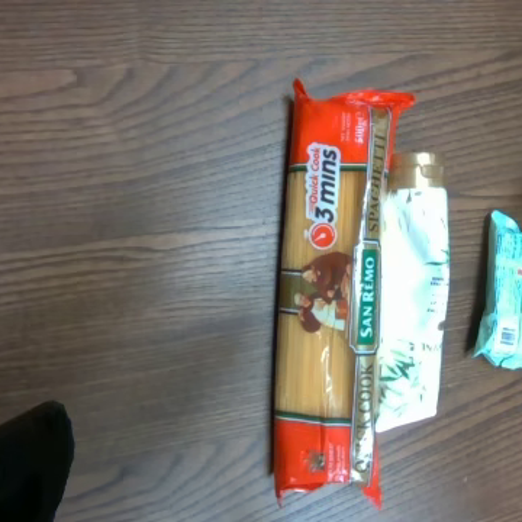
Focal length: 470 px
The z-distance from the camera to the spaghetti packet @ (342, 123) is 33.4 cm.
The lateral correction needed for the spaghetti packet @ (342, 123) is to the right.
